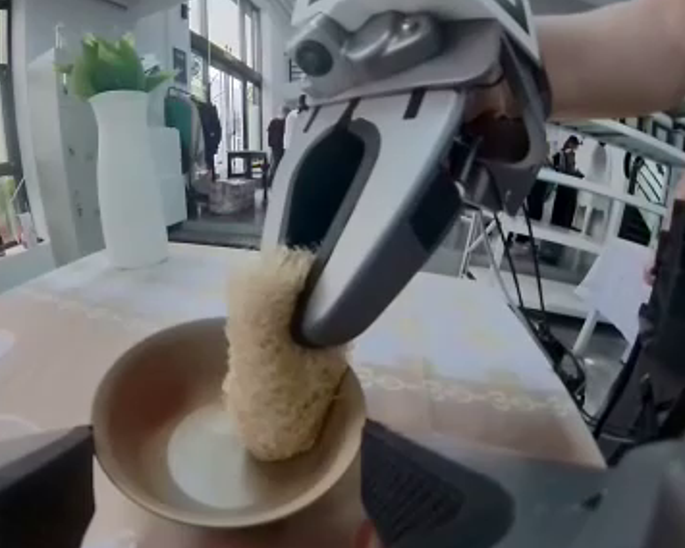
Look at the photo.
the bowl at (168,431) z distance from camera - 4.6 in
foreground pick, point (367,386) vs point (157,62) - Point (367,386)
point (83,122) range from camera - 54.6 in
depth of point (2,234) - 49.0 in
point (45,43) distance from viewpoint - 44.5 in
